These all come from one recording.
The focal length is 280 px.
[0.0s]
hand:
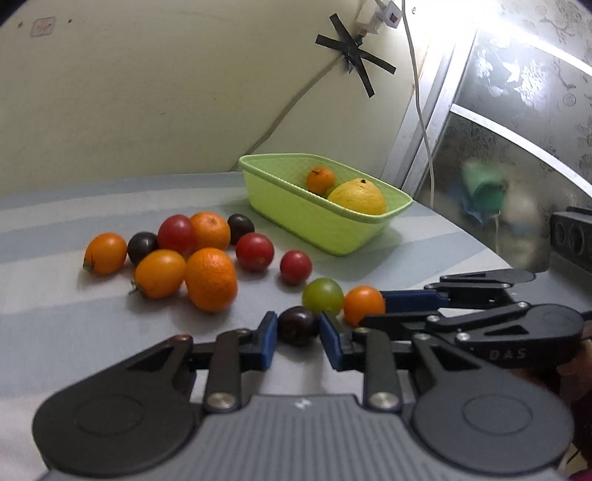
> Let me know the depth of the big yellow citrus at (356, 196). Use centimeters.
26.7
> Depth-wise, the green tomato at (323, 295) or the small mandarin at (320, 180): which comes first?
green tomato
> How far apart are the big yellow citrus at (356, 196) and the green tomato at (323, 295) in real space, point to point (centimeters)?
13.2
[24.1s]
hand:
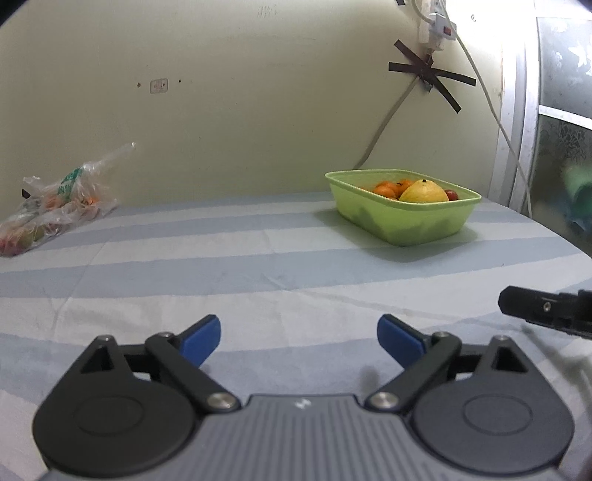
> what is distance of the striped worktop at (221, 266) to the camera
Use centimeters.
25.0
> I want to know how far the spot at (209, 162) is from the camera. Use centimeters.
44.5
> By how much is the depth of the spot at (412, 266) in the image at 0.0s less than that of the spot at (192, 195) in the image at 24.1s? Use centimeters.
17.9
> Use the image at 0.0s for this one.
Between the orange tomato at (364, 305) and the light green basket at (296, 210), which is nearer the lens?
orange tomato
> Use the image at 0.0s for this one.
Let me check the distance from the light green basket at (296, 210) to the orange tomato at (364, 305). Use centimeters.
11.6
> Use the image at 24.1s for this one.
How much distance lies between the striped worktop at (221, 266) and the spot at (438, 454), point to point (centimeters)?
23.7
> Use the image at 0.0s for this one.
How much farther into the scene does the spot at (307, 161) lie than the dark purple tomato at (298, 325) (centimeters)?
23.8
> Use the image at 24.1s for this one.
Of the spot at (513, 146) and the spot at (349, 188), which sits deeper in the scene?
spot at (513, 146)
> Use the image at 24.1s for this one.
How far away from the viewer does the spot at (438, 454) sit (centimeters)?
3.7
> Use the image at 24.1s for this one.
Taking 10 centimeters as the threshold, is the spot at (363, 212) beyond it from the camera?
Yep.
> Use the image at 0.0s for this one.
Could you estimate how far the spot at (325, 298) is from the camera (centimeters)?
17.2
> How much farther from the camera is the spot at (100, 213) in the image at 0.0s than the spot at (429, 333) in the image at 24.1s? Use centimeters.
4.6
